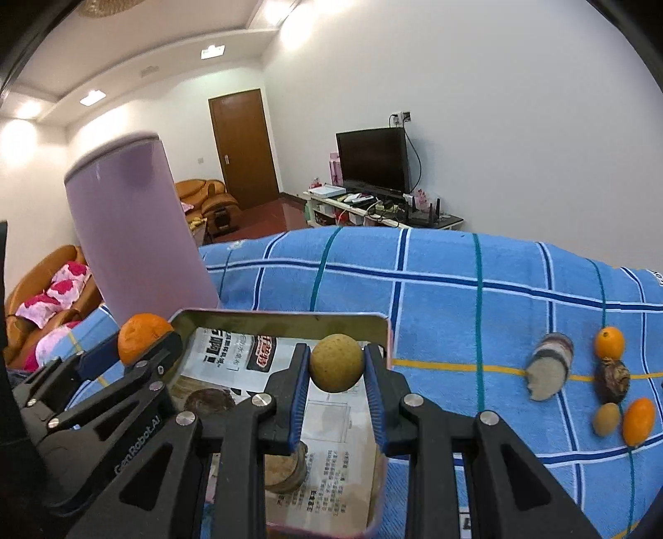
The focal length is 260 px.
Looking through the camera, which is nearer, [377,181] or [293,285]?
[293,285]

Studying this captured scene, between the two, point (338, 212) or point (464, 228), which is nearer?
point (464, 228)

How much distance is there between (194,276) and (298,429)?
0.230 m

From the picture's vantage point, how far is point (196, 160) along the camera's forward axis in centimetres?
323.9

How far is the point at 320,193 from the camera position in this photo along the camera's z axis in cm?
205.8

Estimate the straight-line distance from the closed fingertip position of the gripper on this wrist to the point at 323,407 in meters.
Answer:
0.068

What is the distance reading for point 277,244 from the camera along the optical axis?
11.85 inches

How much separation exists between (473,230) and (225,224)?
8.889 ft

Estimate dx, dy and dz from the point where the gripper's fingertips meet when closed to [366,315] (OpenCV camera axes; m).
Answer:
(0.022, -0.015, 0.056)

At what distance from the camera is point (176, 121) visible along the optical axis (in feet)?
9.122

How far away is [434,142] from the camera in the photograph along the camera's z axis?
128.6 cm

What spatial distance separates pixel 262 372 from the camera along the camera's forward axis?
0.666ft

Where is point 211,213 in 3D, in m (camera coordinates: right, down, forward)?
(-1.480, -0.876, 2.749)

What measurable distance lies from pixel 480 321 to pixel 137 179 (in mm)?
328

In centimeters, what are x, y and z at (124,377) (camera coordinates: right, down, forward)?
(-10.0, 4.4, 8.4)

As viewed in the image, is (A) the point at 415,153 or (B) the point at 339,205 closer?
(A) the point at 415,153

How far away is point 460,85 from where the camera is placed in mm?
926

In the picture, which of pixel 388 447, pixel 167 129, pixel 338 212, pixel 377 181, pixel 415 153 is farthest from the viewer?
pixel 167 129

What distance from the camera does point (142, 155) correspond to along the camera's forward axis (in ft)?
0.496

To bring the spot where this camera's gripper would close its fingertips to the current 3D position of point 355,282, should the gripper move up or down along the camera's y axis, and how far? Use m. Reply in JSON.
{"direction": "up", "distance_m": 0.039}

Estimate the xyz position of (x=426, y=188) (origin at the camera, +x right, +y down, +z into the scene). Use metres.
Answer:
(0.602, -0.637, 1.510)

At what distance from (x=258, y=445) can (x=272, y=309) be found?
0.212m

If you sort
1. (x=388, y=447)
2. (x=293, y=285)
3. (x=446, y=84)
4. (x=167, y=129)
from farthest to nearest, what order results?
(x=167, y=129) > (x=446, y=84) > (x=293, y=285) > (x=388, y=447)

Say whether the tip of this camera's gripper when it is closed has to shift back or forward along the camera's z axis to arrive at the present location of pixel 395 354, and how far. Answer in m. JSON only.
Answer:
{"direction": "forward", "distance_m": 0.076}

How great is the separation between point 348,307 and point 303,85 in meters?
3.065

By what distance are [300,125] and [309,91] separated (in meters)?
0.527

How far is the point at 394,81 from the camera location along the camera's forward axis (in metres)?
1.282
